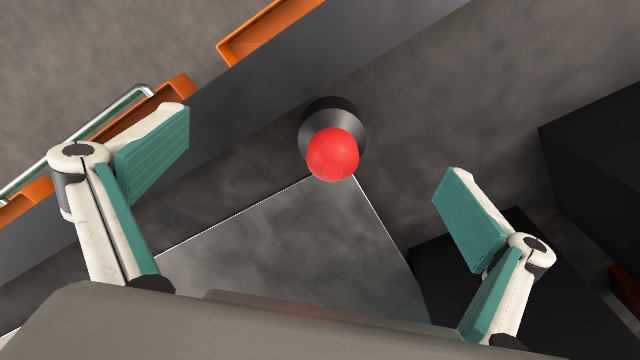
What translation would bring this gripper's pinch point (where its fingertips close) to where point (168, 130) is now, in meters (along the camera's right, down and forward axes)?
(-0.069, -0.009, -0.034)

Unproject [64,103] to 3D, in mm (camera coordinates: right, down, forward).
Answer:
(-1012, -303, 1201)

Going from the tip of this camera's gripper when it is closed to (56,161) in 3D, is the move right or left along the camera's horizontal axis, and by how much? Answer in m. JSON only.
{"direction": "left", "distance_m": 0.084}

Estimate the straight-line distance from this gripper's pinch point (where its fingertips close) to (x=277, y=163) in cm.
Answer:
17.3

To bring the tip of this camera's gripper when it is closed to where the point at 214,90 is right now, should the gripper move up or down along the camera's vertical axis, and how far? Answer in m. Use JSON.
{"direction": "up", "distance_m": 0.056}

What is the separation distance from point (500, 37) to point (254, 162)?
26.5cm

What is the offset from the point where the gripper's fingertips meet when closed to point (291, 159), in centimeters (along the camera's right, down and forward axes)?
(-3.2, -0.9, 16.3)

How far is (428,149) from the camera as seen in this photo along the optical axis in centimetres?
32.6

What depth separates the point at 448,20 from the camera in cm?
26.2

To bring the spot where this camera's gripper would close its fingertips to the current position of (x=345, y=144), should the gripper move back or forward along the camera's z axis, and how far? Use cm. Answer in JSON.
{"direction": "forward", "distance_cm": 6.8}

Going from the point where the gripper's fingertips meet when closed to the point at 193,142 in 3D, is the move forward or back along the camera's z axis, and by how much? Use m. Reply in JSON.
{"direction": "forward", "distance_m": 0.088}

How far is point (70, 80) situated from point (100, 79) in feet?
0.38

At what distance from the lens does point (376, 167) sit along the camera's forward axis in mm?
338

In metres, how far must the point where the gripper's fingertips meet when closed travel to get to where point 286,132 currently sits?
0.15

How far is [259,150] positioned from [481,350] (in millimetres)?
297

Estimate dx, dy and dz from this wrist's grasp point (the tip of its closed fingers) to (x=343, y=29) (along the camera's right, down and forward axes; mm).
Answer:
(16, -92, 41)

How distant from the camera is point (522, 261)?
0.11m

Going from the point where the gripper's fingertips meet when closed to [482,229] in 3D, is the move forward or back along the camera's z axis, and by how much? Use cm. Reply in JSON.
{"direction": "back", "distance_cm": 3.6}

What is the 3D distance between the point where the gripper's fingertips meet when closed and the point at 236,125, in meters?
0.11

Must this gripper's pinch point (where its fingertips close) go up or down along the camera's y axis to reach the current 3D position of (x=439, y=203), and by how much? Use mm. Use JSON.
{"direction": "down", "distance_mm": 27}
